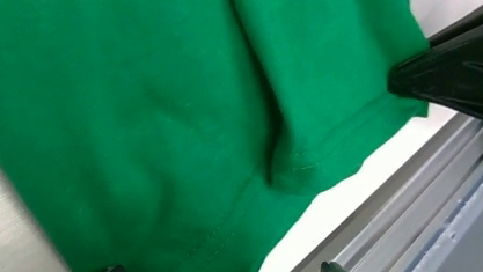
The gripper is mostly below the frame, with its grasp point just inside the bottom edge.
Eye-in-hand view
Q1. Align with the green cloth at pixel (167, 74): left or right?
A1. left

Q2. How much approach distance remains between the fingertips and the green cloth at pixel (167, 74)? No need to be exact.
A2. 2 inches

